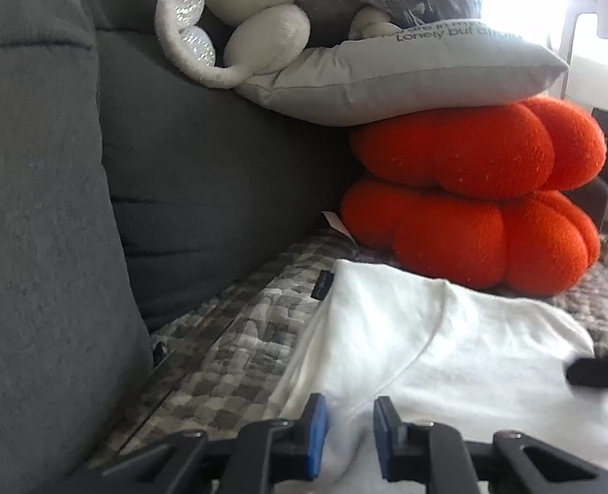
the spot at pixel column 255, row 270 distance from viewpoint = 17.5 inches
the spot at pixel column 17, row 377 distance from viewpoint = 6.2 inches
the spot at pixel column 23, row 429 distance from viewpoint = 6.0 inches
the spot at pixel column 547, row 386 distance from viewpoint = 6.3 inches
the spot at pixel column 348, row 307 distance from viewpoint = 7.8 inches
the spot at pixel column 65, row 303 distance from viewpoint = 7.9 inches
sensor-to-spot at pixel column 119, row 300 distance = 10.1 inches
